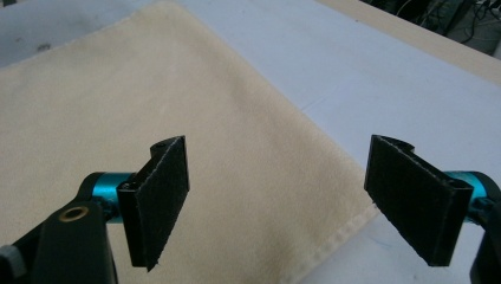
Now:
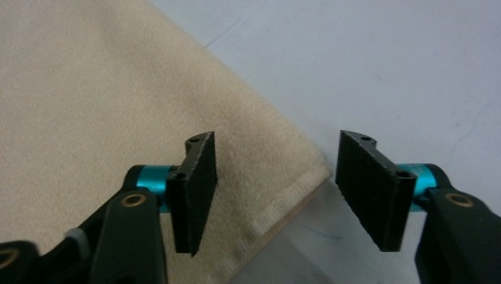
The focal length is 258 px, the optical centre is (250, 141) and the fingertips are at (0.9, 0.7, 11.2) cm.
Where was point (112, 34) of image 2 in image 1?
[241, 95]
